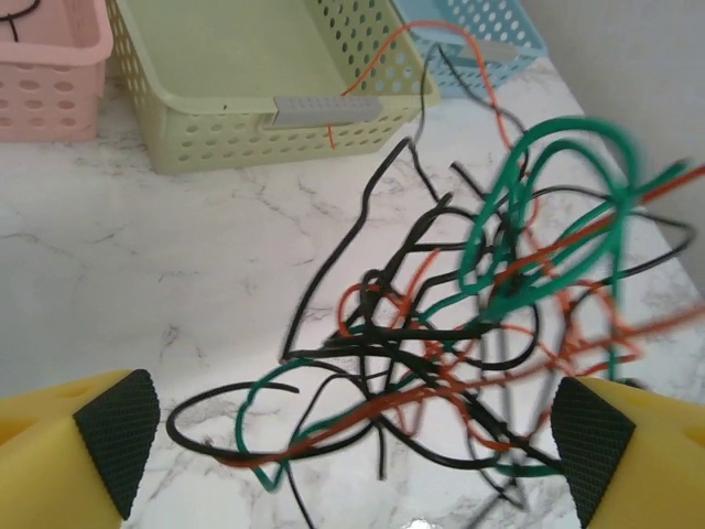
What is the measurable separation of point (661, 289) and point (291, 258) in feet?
1.591

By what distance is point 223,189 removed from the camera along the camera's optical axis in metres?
0.305

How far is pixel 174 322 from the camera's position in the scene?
10.03 inches

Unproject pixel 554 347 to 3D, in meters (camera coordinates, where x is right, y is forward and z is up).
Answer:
(0.190, 0.398, -0.078)

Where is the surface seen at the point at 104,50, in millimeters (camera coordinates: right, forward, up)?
(-121, 209, 105)

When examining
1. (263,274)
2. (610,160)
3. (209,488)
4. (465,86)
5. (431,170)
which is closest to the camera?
(209,488)

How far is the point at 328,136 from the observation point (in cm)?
31.7

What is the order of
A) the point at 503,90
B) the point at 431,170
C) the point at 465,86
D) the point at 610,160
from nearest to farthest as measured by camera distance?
the point at 431,170 < the point at 465,86 < the point at 503,90 < the point at 610,160

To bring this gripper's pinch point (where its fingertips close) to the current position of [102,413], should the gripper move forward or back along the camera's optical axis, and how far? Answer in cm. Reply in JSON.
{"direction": "back", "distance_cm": 1.9}

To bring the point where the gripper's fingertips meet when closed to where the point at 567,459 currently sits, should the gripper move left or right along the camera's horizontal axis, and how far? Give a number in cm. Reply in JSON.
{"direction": "right", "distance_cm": 4.4}

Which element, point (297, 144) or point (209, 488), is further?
point (297, 144)

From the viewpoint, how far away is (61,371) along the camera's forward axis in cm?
21.9

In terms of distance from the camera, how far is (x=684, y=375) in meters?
0.479

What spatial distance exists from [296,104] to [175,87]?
0.121m

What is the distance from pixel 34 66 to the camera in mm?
199

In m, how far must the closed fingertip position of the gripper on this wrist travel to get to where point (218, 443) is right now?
0.178

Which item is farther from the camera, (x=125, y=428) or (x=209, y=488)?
(x=209, y=488)

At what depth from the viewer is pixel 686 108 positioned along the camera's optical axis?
59.4cm

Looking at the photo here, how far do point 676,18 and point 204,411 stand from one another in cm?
75.2

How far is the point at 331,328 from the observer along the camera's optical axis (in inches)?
11.82

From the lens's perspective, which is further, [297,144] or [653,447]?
[297,144]

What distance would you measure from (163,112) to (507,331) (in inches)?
12.33

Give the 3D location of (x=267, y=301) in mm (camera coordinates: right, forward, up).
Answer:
(-56, 287, -25)

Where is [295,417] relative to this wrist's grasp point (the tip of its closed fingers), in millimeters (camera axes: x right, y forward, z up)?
(-35, 170, -65)

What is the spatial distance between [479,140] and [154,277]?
1.217 feet

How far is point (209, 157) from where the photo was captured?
0.934 ft

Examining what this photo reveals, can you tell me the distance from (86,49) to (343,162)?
0.204 metres
